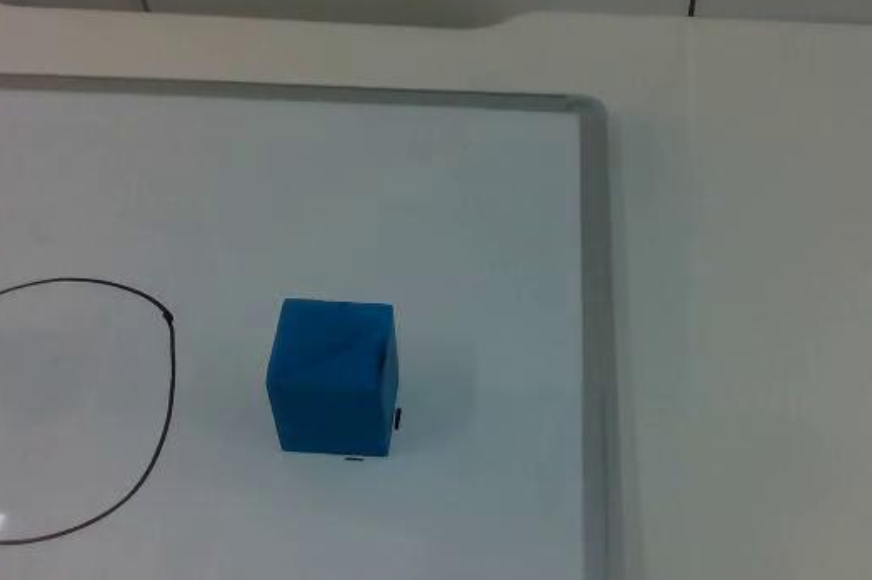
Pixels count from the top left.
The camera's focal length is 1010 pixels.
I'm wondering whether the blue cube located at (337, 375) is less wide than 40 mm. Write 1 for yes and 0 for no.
0
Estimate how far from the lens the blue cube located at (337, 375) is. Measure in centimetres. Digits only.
42.7
